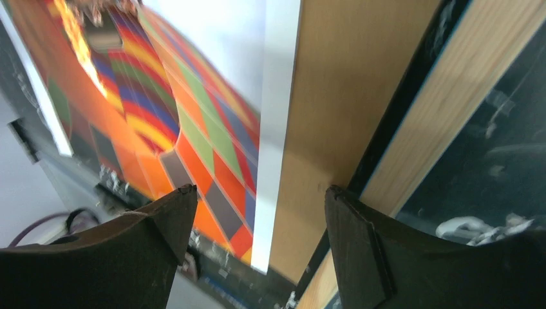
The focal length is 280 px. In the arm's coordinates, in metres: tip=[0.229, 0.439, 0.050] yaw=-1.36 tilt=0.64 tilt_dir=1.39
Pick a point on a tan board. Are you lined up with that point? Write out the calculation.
Tan board: pixel (499, 25)
Where the gripper would land, going straight down: (283, 165)
Gap right in the image ~ 0.074 m
Gap up in the image ~ 0.086 m
Image right, in the arm's axes = (cos(yaw), sin(yaw)) = (cos(-1.36), sin(-1.36)) = (0.209, -0.978)
Image up, in the arm's axes = (-sin(yaw), cos(yaw)) = (0.978, 0.209)
Move = gap right * image right + gap up * image up = 0.074 * (0.209, -0.978) + 0.086 * (0.978, 0.209) = (0.100, -0.054) m
New position = tip + move = (0.229, 0.439) + (0.100, -0.054) = (0.329, 0.385) m
Length of the move = sqrt(0.100**2 + (-0.054)**2) = 0.114 m
Lined up (within 0.02 m)? 0.114 >= 0.02, so no
